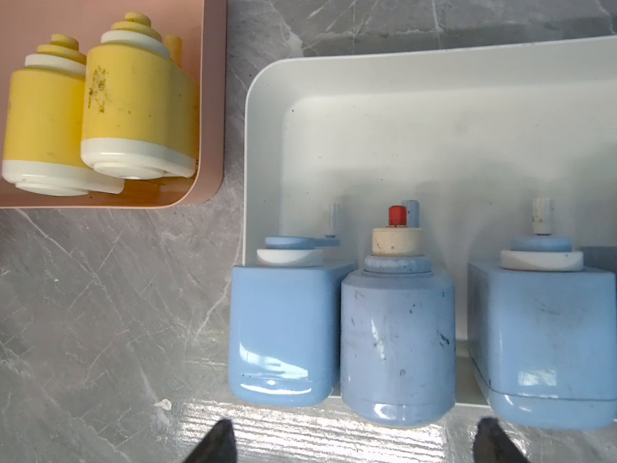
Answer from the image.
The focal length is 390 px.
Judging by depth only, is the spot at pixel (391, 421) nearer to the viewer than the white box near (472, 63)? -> Yes
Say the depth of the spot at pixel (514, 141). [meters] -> Maybe 0.229 meters.
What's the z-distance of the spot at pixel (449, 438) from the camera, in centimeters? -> Close to 24.1 centimeters.
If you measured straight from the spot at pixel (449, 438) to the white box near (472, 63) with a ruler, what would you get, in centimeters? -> I get 21.7 centimeters.
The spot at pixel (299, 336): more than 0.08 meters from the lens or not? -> Yes
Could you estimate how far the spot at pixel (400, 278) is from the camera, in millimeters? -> About 171 millimeters.
